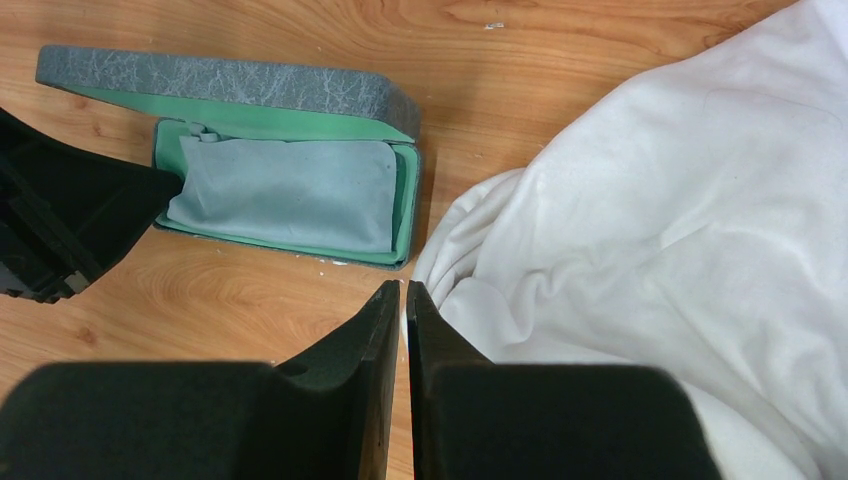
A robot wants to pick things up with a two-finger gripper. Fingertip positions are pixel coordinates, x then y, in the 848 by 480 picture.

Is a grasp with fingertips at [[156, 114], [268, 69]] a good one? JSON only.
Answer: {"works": false, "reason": "too_narrow"}

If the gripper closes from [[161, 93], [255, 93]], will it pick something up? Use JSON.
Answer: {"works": false, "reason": "too_narrow"}

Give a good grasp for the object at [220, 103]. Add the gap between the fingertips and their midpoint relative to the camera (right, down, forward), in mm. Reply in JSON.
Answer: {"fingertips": [[237, 141], [244, 50]], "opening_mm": 40, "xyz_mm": [-81, -64, 194]}

